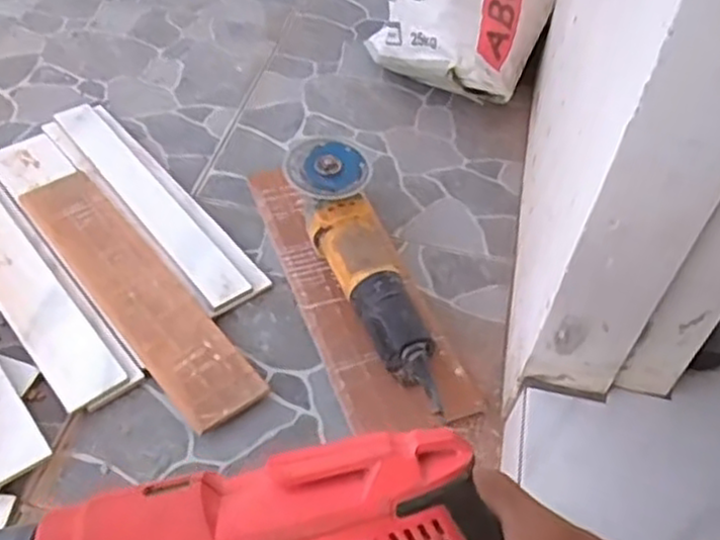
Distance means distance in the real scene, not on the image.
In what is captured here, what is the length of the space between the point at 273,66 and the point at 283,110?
10.1cm

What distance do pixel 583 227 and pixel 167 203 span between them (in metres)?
0.520

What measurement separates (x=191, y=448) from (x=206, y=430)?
2.1cm

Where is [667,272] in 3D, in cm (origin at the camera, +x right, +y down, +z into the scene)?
(22.6, 0.2, 54.6)

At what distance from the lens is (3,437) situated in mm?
651

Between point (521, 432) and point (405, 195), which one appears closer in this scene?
point (521, 432)

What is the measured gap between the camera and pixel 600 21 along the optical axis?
0.653 metres

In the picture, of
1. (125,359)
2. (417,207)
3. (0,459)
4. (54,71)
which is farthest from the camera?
(54,71)

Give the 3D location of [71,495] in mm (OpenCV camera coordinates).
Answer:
(-251, 196, 651)

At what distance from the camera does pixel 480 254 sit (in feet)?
2.882

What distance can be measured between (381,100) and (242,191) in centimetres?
28.5

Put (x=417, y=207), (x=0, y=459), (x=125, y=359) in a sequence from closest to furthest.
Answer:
(x=0, y=459)
(x=125, y=359)
(x=417, y=207)

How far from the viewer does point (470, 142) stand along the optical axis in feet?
3.290

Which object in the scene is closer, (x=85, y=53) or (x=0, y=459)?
(x=0, y=459)

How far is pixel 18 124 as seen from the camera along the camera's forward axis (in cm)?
98.1

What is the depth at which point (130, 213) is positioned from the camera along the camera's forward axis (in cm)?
85.8

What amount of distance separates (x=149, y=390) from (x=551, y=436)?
375 millimetres

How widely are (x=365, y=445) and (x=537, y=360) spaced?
0.391 meters

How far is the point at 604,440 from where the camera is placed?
2.044ft

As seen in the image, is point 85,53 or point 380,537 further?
point 85,53

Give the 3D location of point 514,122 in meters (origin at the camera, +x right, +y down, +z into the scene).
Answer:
(0.219, -0.209, 1.048)

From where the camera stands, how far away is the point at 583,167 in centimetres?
60.0

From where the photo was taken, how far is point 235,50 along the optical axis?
112.3cm
